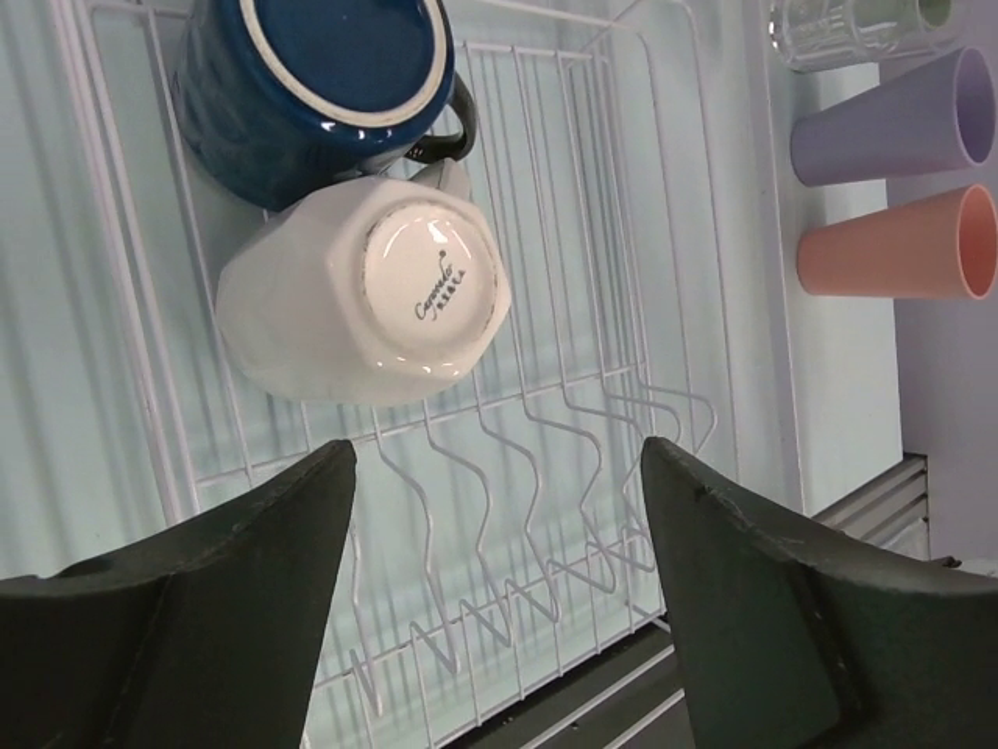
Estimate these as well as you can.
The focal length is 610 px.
Q: In inches, what are the coordinates of the white mug in a camera-aligned frame (x right, y up, z backward) whose origin is the gripper's fingertip point?
A: -1.4, 1.7, -0.8
